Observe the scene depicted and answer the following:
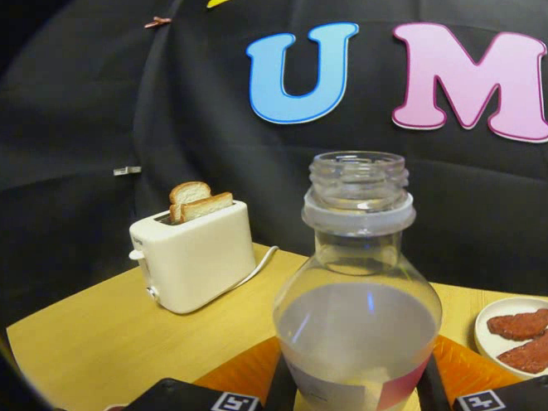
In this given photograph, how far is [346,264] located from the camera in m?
0.081

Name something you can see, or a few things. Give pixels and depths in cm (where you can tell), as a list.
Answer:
- wooden table [98,343]
- white toaster [191,260]: 42.1 cm
- clear plastic bottle [358,311]

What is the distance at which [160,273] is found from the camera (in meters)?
0.394

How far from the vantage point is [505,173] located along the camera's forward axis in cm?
38.5

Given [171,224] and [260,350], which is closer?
[260,350]

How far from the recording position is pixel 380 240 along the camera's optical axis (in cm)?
7.5

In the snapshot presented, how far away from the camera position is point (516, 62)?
1.016ft

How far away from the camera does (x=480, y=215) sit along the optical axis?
0.430 m

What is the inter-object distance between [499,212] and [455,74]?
34.8 centimetres

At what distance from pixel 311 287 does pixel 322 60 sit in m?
0.643

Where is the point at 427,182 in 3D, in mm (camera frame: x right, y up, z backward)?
(306, 58, -486)

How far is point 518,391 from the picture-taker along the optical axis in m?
0.039

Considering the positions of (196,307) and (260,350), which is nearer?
(260,350)

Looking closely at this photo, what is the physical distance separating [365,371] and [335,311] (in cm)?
2.7

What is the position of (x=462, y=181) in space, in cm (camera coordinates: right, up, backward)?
(36.5, 6.1, -44.2)

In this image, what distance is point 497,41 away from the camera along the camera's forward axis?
0.319 metres

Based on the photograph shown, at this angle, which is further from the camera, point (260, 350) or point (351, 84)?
point (351, 84)

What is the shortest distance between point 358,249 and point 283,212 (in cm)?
62.8
